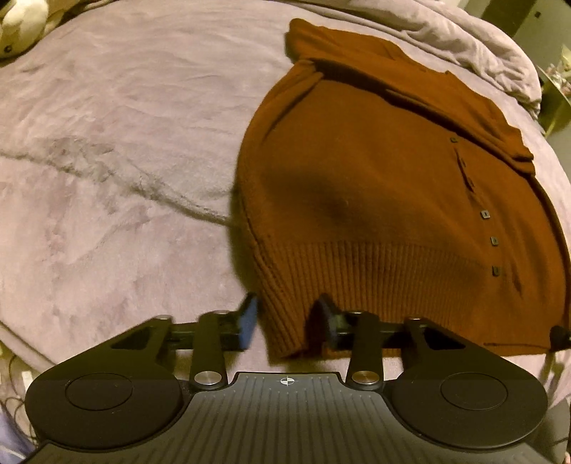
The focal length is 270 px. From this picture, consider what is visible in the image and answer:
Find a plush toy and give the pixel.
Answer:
(18,25)

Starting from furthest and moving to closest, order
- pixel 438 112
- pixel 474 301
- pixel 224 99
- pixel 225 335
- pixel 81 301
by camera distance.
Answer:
pixel 438 112, pixel 224 99, pixel 474 301, pixel 81 301, pixel 225 335

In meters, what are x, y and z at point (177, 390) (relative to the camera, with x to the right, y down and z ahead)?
(-0.026, 0.038, 0.054)

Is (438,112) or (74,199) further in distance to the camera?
(438,112)

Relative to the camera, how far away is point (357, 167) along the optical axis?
0.20 m

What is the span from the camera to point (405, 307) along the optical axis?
166 millimetres

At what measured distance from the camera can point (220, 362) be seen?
2.66 inches

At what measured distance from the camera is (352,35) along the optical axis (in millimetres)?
365

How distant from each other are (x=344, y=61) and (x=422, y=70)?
0.22m

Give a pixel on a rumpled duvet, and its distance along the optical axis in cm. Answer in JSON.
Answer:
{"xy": [446, 32], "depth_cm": 44.8}

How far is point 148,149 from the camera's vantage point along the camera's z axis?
181 millimetres

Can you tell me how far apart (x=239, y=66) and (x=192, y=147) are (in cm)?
15.8

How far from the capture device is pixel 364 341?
8.1 centimetres

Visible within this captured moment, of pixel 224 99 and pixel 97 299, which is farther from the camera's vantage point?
pixel 224 99

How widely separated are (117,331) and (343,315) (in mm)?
127

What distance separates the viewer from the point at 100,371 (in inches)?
2.11

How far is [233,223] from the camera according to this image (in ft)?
0.59

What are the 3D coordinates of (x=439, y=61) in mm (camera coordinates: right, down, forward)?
(384, -431, 471)

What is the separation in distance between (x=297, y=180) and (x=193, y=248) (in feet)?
0.28

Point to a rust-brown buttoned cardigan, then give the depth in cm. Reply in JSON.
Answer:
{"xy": [374, 200], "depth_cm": 18.1}
